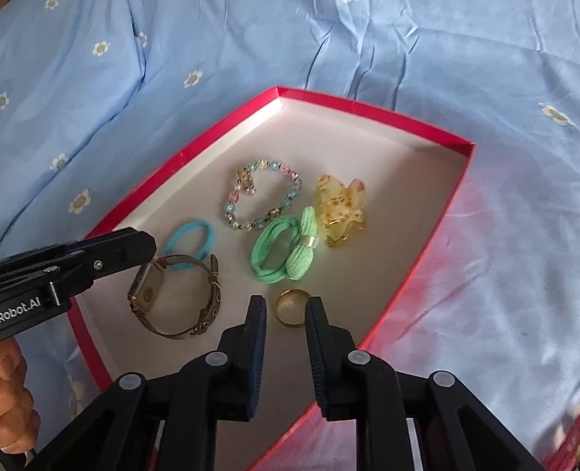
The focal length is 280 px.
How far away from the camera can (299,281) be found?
0.165 metres

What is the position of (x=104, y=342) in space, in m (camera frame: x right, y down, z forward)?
(-0.132, 0.077, 0.161)

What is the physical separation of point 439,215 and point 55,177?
0.669 meters

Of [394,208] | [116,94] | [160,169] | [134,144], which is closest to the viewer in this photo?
[394,208]

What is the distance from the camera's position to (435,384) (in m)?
0.063

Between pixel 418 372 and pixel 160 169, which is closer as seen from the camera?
pixel 418 372

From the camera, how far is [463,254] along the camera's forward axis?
0.152 meters

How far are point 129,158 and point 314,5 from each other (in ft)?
1.186

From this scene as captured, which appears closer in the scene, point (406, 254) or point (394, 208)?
point (406, 254)

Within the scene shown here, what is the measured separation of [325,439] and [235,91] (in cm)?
43.9

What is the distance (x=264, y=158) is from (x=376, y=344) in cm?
17.8

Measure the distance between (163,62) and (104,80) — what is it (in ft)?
0.526

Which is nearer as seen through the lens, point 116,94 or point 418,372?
point 418,372

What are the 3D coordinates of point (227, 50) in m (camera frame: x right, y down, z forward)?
(-0.111, -0.335, 0.427)

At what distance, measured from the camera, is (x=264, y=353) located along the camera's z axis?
0.466 feet

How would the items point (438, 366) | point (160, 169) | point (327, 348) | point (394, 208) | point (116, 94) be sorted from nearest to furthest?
point (327, 348) → point (438, 366) → point (394, 208) → point (160, 169) → point (116, 94)

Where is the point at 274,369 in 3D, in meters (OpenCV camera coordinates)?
(-0.008, 0.069, 0.135)

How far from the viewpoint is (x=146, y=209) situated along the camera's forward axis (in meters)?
0.227

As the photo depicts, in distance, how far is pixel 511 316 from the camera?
0.386 feet

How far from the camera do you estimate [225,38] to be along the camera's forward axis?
41.9 cm

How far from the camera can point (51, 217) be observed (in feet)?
1.140

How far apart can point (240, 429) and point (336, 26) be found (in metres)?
0.457

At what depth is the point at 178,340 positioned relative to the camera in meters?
0.155
